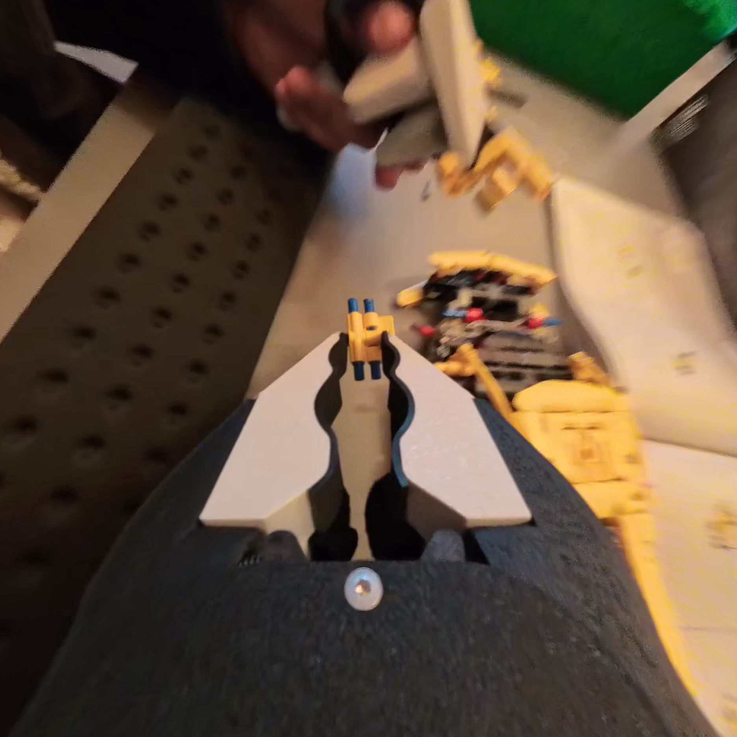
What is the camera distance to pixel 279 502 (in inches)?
2.60

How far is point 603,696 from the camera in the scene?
39mm

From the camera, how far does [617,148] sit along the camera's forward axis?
382 mm

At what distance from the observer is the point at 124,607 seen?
0.051 m

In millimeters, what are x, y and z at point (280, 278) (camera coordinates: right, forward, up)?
(-54, 197, 56)

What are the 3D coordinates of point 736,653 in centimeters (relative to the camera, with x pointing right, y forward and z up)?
(24.1, 20.7, -18.7)

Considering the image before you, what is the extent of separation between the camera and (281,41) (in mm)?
185

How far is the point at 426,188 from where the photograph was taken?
0.271 metres

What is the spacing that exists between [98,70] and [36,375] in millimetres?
231

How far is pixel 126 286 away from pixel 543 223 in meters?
0.335

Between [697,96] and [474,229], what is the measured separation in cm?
35.8

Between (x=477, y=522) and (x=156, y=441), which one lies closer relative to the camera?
(x=477, y=522)

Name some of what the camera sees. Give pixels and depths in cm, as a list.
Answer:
- yellow connector [366,333]: 14.6 cm

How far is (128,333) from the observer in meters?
0.151

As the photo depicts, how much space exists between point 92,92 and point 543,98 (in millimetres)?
441

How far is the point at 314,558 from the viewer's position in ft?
0.536
